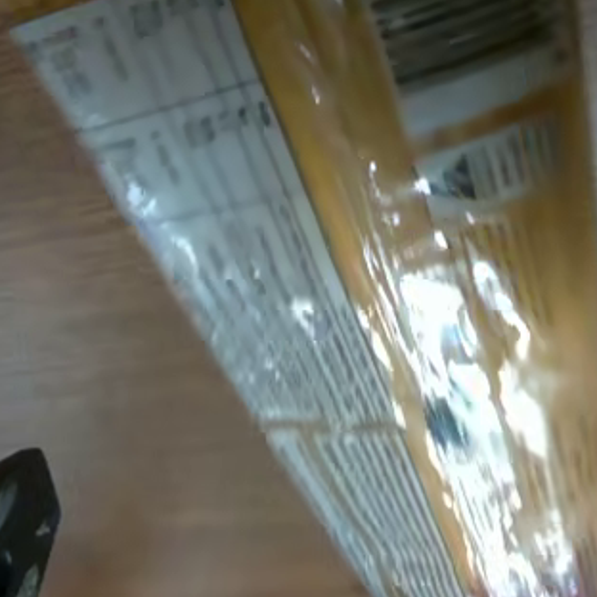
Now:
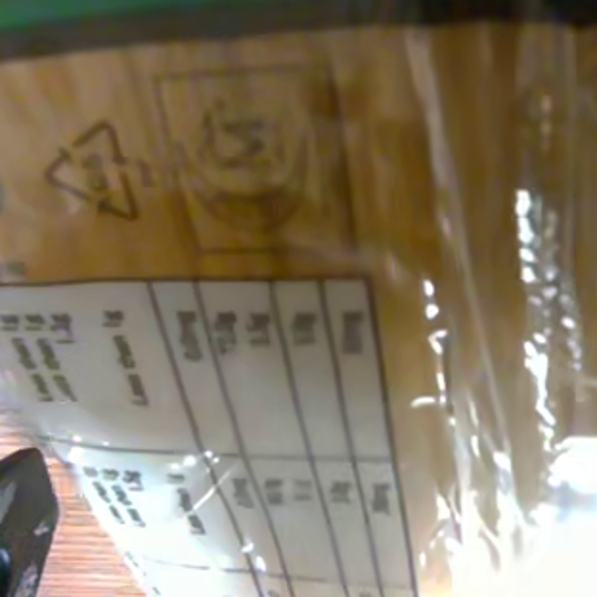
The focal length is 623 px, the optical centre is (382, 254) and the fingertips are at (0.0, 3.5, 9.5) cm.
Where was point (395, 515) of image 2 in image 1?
[276, 126]
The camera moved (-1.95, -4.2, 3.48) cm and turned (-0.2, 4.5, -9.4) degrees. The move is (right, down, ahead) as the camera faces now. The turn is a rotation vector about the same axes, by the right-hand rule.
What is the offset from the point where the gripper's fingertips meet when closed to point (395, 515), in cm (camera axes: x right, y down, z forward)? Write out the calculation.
Same point in image 1: (276, 126)
Lens distortion: small
Without the rotation = (276, 126) rotated by (0.2, -4.5, 9.4) degrees = (248, 102)
Shift in y = 102 − 515 = -413 px
Pixels from centre = 102 − 254 = -152 px
Depth = (focal length × move down − pixels from centre × move ahead) ÷ shift = (623 × (-4.2) − (-152) × 3.48) ÷ (-413) = (-2616.6 − (-528.96)) ÷ (-413) = -2087.64 ÷ (-413) = 5.1 cm
Right of the camera = (x − centre x) × depth ÷ focal length = (395 − 382) × 5.1 ÷ 623 = 0.1 cm
Down from the camera = (y − centre y) × depth ÷ focal length = (515 − 254) × 5.1 ÷ 623 = 2.1 cm
From the fingertips = (right, down, depth) − fingertips = (0.1, 2.1, 5.1) − (0.0, 3.5, 9.5) = (0.1, -1.4, -4.4) cm
Would closing now pinch that exact spot? no
